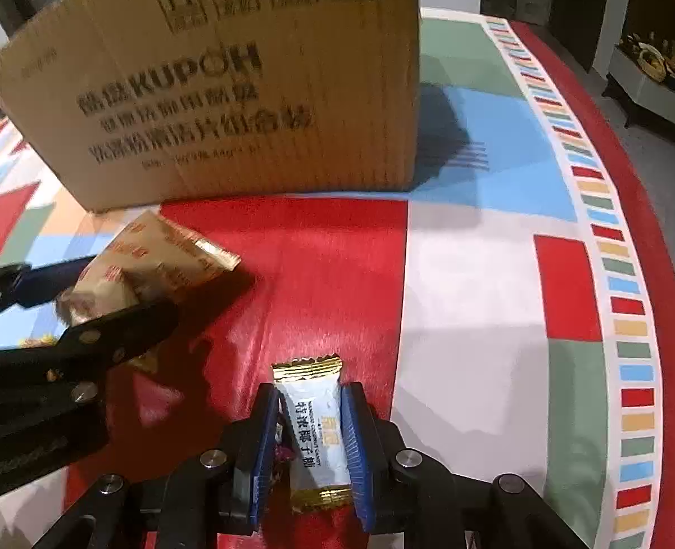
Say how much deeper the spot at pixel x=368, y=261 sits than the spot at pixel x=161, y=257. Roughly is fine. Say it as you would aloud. Three centimetres.
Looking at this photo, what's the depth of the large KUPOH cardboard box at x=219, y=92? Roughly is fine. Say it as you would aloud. Thirteen centimetres.
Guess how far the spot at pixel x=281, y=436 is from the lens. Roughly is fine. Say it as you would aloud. Eleven centimetres.
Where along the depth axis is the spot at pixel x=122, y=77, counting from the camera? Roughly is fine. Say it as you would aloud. Twelve centimetres.
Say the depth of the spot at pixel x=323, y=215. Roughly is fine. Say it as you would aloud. Nineteen centimetres.
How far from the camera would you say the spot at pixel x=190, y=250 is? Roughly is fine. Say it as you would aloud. Fifteen centimetres.
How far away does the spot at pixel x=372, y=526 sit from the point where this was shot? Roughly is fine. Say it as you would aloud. Six centimetres.
